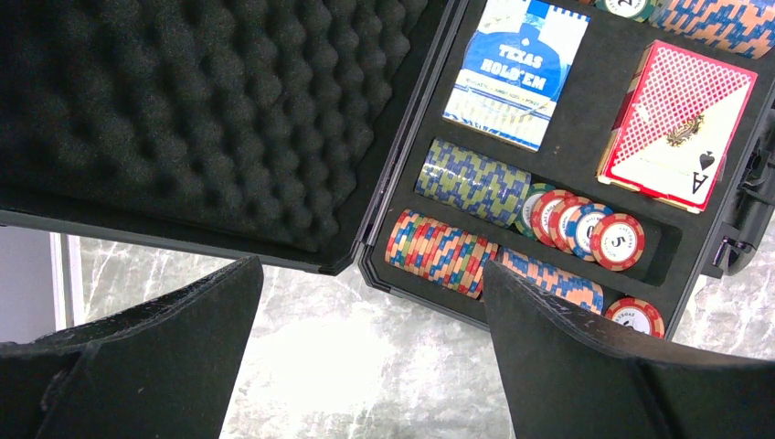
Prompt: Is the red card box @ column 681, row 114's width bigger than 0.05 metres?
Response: Yes.

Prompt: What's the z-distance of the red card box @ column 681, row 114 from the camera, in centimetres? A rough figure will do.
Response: 24

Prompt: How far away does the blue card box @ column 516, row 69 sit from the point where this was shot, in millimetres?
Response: 247

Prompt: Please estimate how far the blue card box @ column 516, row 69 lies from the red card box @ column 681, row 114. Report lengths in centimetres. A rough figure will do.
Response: 11

